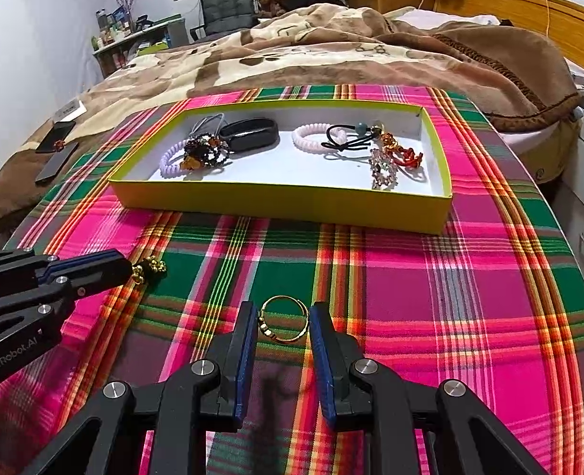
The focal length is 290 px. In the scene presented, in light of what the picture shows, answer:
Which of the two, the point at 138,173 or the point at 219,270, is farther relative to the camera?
the point at 138,173

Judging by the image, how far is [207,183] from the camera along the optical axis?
0.200m

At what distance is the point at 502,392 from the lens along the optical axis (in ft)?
0.351

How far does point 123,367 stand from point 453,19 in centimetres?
171.0

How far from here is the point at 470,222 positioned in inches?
7.36

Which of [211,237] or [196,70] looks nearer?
[211,237]

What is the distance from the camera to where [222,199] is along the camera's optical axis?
0.684ft

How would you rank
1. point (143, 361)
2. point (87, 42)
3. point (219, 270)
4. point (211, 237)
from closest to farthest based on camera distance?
point (143, 361) < point (219, 270) < point (211, 237) < point (87, 42)

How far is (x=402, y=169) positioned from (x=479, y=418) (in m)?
0.216

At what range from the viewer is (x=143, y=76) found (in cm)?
87.8

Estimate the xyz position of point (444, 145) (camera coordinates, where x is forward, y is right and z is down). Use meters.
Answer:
(0.258, 0.156, -0.093)

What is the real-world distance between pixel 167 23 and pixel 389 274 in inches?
101.38

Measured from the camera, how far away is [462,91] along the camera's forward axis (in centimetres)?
49.7

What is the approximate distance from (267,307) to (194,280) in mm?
55

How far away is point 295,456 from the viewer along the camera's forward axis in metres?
0.105

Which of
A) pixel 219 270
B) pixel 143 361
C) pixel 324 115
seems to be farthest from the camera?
pixel 324 115

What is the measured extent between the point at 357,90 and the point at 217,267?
33.4 centimetres

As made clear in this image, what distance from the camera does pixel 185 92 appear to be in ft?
2.160

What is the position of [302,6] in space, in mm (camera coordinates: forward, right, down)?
(1787, 101, -1827)

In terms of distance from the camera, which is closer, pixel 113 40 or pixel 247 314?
pixel 247 314

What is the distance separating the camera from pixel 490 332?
0.432ft

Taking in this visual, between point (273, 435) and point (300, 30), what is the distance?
1.369 m

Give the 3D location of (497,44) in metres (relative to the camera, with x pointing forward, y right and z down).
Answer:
(0.547, 0.600, -0.551)
